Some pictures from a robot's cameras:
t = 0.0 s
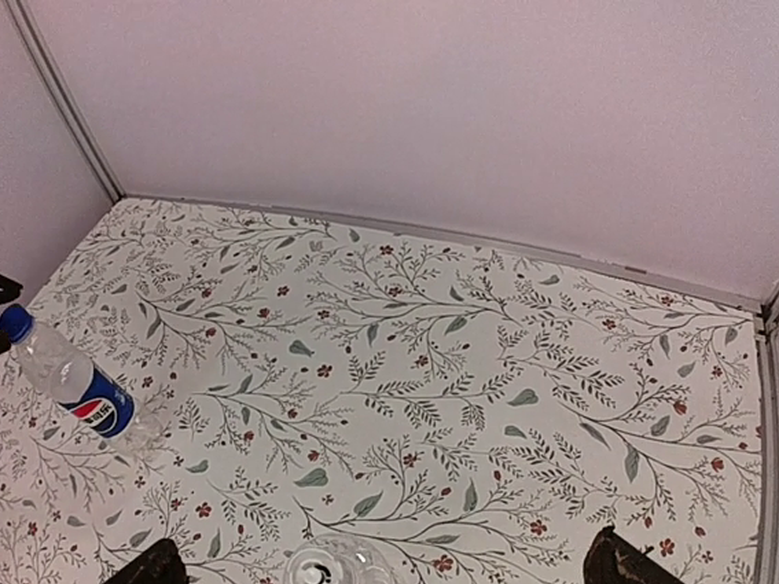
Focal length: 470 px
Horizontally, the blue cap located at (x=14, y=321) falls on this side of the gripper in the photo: left
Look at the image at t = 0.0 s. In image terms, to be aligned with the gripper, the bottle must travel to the right.
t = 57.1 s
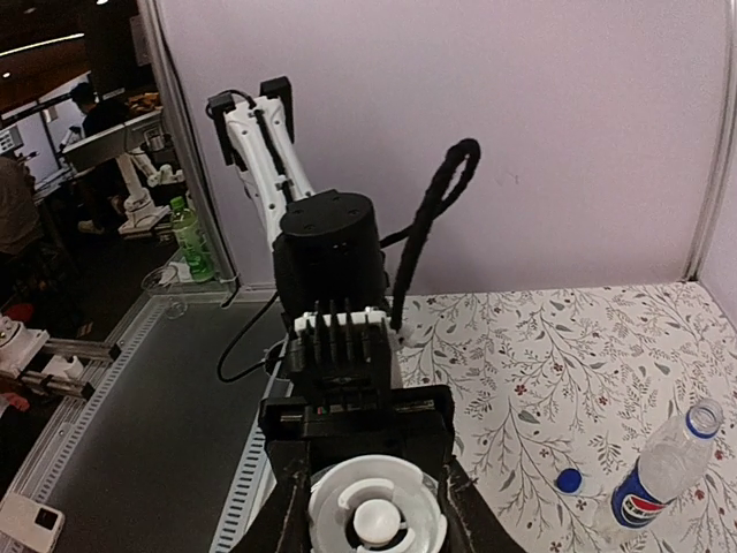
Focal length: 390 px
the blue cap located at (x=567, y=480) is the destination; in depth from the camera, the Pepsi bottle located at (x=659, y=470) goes farther
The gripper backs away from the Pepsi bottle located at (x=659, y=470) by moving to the left.
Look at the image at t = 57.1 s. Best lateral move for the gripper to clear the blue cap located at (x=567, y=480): left.
